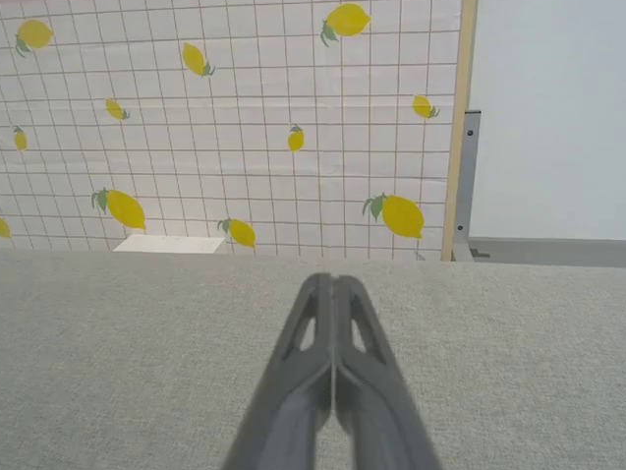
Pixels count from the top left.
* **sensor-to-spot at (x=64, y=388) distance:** 30.4 centimetres
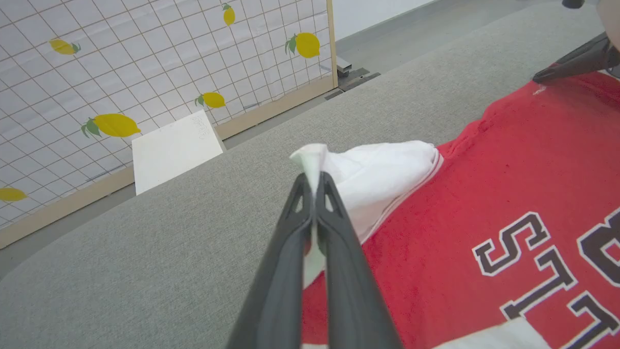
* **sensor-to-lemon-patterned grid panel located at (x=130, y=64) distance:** 56.1 centimetres
